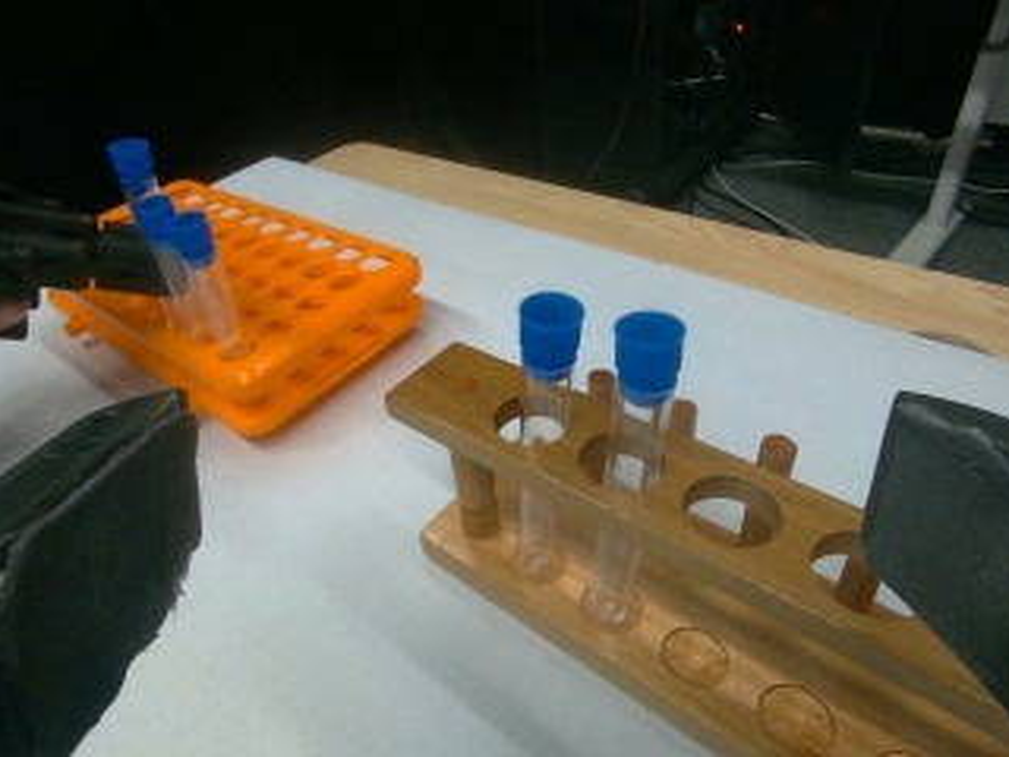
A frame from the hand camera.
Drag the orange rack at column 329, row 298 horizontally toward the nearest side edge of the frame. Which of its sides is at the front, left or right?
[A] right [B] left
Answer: B
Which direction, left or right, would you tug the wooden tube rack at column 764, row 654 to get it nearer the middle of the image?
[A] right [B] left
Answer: B
